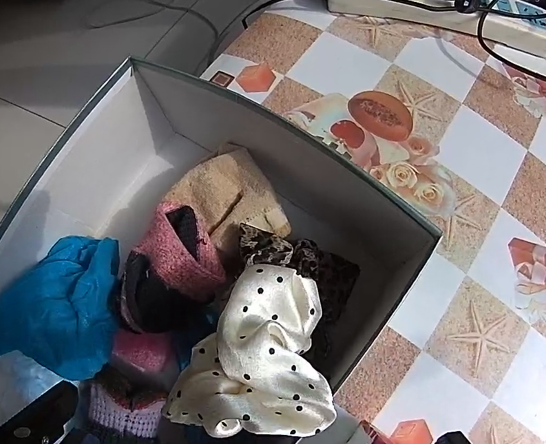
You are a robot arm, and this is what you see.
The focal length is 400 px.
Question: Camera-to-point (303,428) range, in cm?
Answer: 13.9 cm

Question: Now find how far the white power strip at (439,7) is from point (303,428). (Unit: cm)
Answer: 32.4 cm

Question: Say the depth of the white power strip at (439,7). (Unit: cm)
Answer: 27.8 cm

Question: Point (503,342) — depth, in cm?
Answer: 24.3 cm

